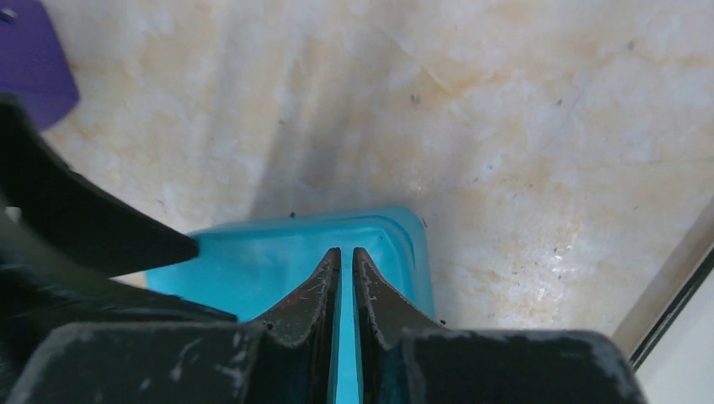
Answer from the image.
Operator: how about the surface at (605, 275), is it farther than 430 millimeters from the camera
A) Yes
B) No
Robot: B) No
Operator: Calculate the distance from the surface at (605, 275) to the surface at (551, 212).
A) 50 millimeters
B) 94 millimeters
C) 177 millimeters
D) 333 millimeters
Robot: A) 50 millimeters
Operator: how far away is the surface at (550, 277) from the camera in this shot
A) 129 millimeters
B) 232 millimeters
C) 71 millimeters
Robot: B) 232 millimeters
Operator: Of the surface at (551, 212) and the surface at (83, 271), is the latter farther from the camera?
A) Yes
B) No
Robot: B) No
